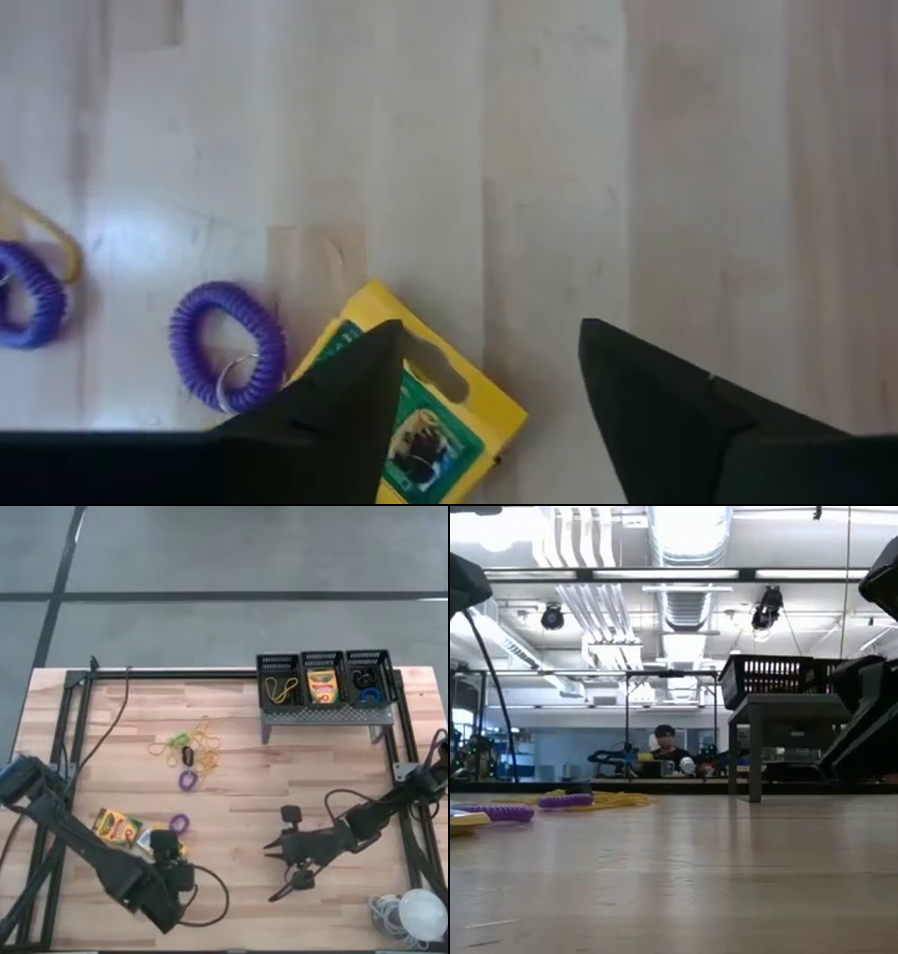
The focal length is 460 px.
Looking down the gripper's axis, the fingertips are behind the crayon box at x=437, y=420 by 1.7 cm.
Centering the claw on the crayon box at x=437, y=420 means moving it 1.5 cm to the left and 3.9 cm down.
